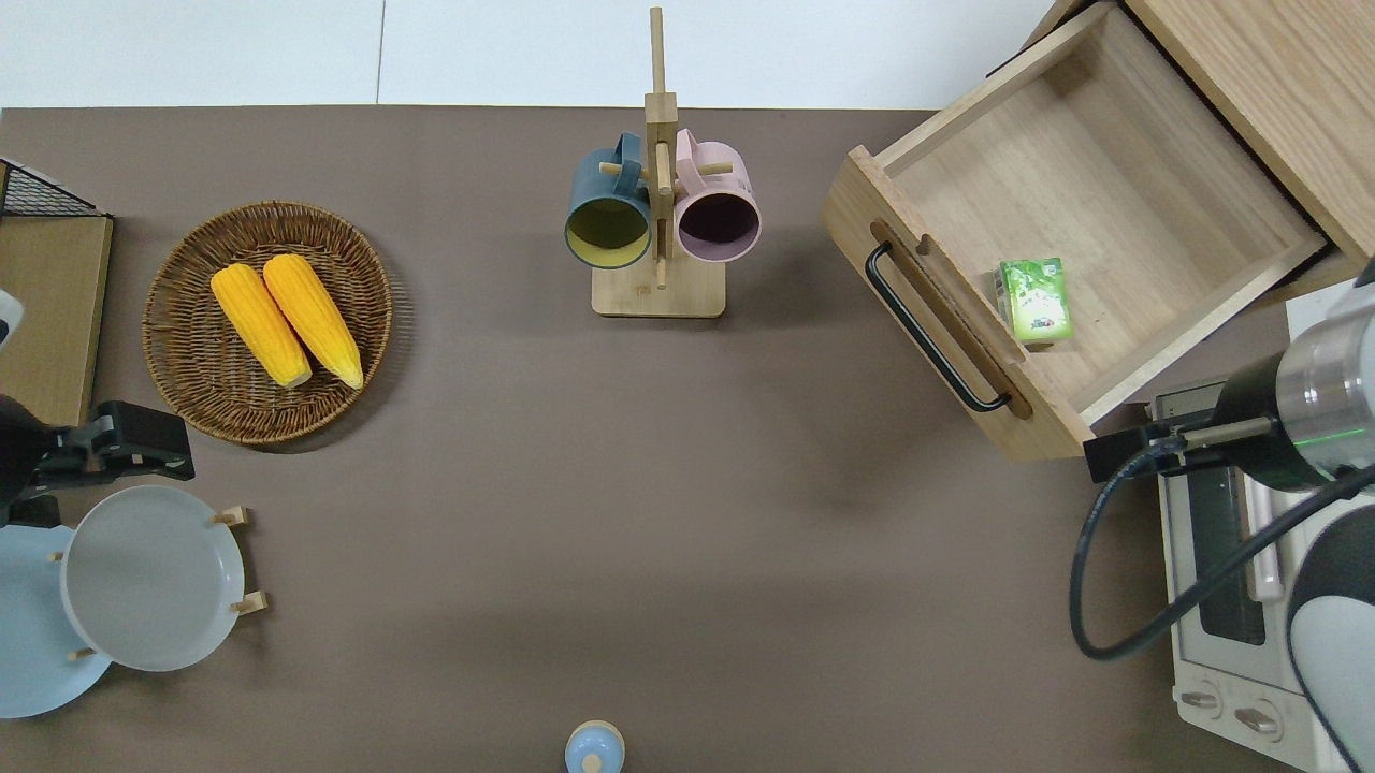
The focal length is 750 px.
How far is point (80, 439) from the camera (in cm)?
42.1
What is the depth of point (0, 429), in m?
0.379
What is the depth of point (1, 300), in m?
0.350
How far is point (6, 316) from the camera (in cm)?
35.4
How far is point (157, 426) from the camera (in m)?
0.452
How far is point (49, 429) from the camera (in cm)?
41.1
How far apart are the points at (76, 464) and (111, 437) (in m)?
0.033
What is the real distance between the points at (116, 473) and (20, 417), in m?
0.067
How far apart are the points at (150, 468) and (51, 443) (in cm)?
6.4
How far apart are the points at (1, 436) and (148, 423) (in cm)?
7.3
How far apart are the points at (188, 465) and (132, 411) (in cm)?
7.5
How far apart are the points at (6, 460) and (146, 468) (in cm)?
8.7
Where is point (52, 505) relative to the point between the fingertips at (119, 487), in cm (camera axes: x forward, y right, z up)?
-0.7, -4.1, -1.1
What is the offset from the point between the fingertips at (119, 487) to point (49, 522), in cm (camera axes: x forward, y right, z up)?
-1.5, -3.5, -2.1
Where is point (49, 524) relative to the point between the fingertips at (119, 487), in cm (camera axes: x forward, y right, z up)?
-1.6, -3.4, -2.2
